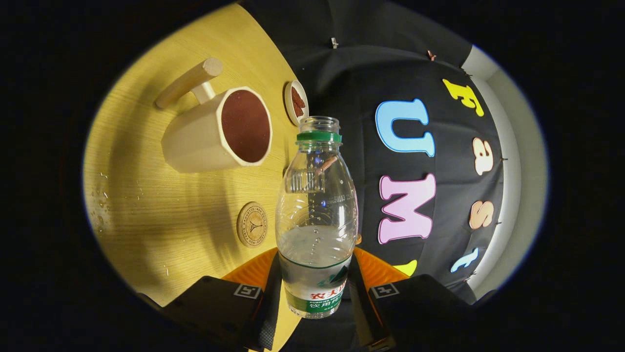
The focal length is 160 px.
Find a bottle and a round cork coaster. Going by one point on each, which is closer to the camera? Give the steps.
Bottle: pixel (318, 206), depth ≈ 9.4 cm
Round cork coaster: pixel (252, 216), depth ≈ 27.0 cm
Comparison: 9.4 < 27.0
Closer to the camera: bottle
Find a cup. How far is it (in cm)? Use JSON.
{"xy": [218, 136], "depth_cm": 6.7}
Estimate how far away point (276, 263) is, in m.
0.108
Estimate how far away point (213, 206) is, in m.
0.193
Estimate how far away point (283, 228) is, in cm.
10.0
